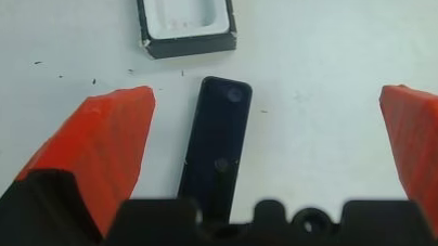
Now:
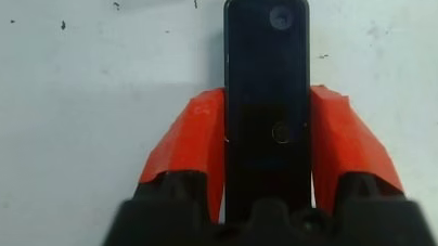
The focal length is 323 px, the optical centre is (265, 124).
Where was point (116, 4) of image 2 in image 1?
[130, 70]
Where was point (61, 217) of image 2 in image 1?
hidden
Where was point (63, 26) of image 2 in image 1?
[94, 82]
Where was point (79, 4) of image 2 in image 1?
[106, 68]
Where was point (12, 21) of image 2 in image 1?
[60, 76]
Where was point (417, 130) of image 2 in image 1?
[325, 166]
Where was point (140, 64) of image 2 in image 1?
hidden
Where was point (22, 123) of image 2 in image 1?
hidden
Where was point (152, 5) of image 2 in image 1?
[153, 72]
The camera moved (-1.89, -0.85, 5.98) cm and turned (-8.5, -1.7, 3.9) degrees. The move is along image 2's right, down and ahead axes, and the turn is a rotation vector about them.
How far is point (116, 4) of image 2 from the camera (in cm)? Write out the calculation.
Same point in image 1: (130, 70)
Lens distortion: small
Corrected for the turn = (130, 70) rotated by (8.5, 1.7, -3.9) degrees = (132, 30)
Shift in y = 30 - 4 = 26 px
Pixels from centre = 30 - 124 = -94 px
Depth = (focal length * move down - pixels from centre * move ahead) / shift = (323 * (-0.85) - (-94) * 5.98) / 26 = (-274.55 - (-562.12)) / 26 = 287.57 / 26 = 11.1 cm
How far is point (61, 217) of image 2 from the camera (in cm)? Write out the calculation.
Same point in image 1: hidden, so can't triangulate
Depth: about 11.3 cm
